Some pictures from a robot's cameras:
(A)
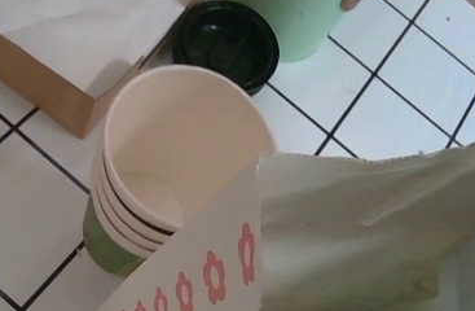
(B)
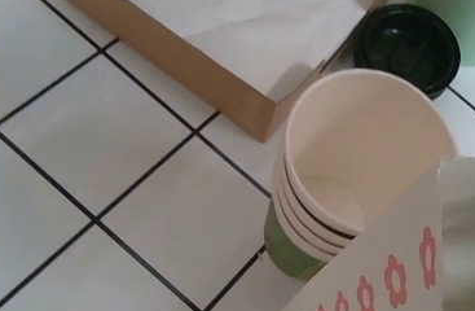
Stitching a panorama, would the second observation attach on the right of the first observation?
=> No
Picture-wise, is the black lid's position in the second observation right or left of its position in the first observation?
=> Right
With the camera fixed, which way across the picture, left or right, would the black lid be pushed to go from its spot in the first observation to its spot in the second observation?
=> Right
